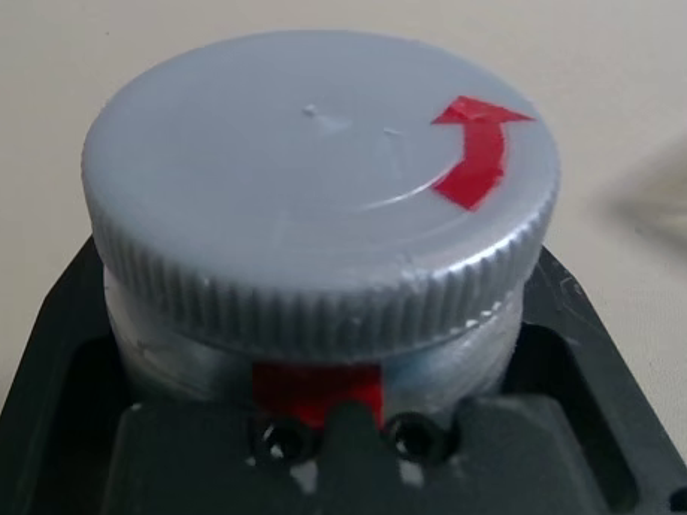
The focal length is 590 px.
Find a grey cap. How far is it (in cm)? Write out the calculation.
Position in the image: (309, 196)
Edge pixels: (87, 197), (554, 197)
Size in the image = 554 − 87 = 467 px
True size ≈ 5.4 cm
Depth = focal length × true size ÷ size in the image = 590 × 5.4 ÷ 467 = 6.8 cm
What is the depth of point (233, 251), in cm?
6.1
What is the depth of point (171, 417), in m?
0.06
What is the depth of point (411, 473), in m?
0.06
